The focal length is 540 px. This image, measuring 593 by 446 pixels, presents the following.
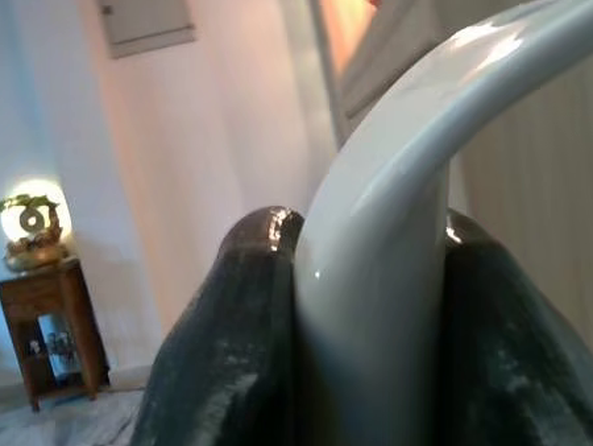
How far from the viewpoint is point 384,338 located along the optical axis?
63 millimetres

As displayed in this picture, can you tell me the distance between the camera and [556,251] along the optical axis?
0.822m

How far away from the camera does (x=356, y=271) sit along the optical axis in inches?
2.41

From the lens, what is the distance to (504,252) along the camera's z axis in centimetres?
7.1

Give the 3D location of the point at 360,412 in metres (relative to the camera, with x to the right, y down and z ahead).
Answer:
(0.008, 0.023, 0.066)

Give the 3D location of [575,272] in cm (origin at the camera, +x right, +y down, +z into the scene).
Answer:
(42.8, 7.6, 82.8)

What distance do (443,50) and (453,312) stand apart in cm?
3.3

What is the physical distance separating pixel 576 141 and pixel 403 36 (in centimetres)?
43.0

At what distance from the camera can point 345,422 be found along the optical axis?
2.62 inches

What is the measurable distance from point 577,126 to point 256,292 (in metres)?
0.844

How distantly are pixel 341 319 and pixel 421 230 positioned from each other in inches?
0.55

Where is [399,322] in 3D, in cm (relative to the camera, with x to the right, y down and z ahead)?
(1.2, 1.2, 6.3)

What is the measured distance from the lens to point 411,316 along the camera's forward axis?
6.3 centimetres

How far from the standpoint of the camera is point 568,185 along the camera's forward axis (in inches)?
31.52

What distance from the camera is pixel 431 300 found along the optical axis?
2.52 inches

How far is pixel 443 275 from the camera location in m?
0.066
